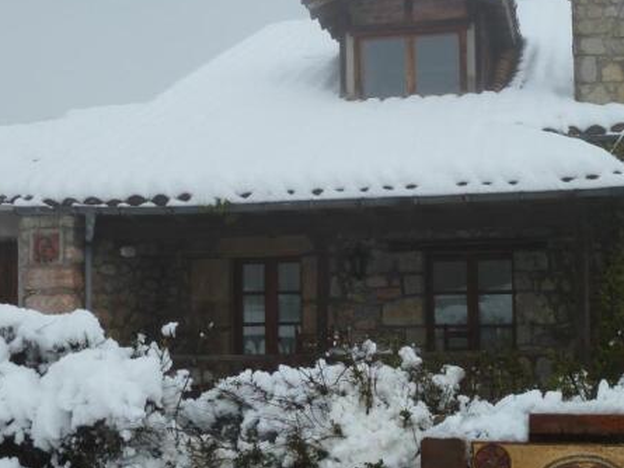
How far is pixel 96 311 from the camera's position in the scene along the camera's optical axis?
988 centimetres

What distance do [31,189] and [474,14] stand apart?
4.89 m

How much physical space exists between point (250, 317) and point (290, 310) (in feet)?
1.51

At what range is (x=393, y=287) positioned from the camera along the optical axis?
1006 centimetres

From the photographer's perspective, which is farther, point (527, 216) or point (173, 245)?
point (173, 245)

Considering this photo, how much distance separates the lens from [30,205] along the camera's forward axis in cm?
934

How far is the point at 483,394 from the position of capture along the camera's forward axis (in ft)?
26.0

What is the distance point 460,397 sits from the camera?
4.60 metres

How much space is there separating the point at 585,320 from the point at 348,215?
2.37 metres

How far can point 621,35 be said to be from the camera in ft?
32.7

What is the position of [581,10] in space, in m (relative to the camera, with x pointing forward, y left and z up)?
(10.04, -2.69, 2.24)

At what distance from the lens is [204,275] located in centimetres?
1088

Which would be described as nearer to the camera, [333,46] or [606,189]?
[606,189]

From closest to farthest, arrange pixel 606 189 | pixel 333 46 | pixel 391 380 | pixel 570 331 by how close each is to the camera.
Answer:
pixel 391 380
pixel 606 189
pixel 570 331
pixel 333 46

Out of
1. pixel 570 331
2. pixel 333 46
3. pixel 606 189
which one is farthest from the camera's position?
pixel 333 46

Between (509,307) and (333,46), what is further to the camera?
(333,46)

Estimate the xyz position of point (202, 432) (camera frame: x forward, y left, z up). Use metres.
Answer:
(4.73, 0.51, -0.92)

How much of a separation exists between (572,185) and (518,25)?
4.05 m

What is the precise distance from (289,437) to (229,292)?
21.5 ft

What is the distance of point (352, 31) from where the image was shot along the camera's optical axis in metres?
11.0

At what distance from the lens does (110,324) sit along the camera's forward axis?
32.9 feet

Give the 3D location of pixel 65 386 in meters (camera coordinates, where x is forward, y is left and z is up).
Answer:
(4.44, 1.07, -0.66)

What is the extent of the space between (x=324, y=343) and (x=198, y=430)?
4.76m
